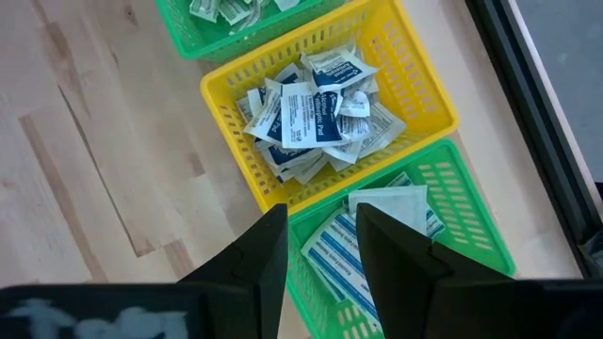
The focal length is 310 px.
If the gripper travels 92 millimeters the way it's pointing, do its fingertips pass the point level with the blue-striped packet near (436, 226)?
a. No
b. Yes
a.

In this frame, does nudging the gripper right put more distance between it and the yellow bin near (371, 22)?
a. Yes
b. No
b.

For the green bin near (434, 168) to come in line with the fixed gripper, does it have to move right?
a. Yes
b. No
b.

